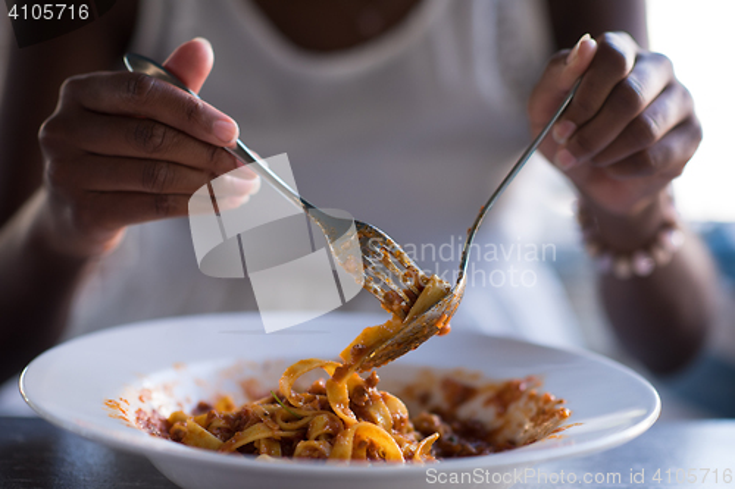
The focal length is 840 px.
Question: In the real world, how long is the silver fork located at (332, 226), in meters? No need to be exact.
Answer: Roughly 0.18 m.

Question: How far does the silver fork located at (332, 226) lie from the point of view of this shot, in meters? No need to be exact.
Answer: 0.41 m from the camera.

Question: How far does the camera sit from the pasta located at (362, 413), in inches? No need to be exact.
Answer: Close to 16 in.

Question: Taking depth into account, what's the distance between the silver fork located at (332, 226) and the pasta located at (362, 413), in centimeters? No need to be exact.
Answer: Around 9 cm.

